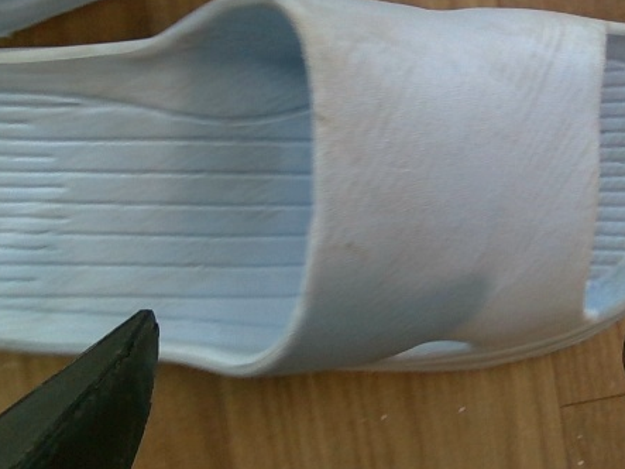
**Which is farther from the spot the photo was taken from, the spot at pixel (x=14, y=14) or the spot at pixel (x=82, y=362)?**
The spot at pixel (x=14, y=14).

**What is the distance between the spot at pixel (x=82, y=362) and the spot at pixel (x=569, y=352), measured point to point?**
Approximately 143 mm.

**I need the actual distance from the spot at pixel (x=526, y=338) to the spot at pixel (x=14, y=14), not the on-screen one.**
Approximately 162 mm.

